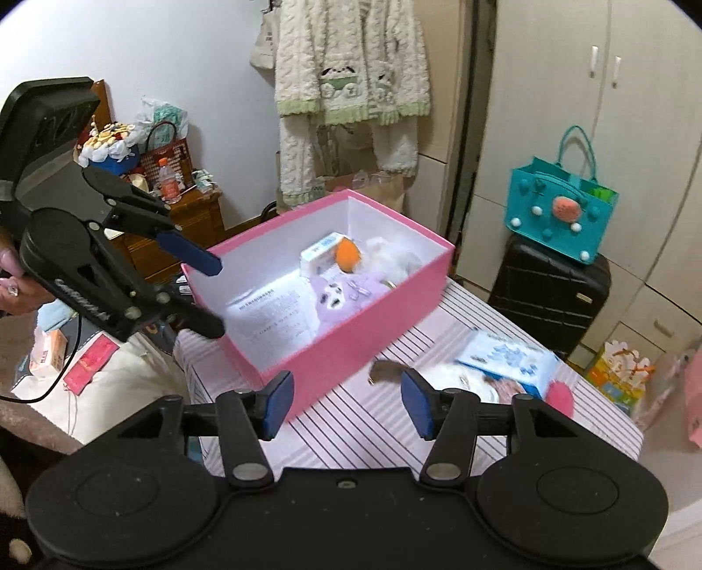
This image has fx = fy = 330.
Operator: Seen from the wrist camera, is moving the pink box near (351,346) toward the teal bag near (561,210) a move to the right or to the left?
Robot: Right.
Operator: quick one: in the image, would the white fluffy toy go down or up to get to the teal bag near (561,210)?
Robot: Up.
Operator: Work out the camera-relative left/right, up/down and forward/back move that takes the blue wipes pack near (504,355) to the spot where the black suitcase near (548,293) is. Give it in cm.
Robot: Right: 39.2 cm / up: 9.4 cm / forward: 45.2 cm.
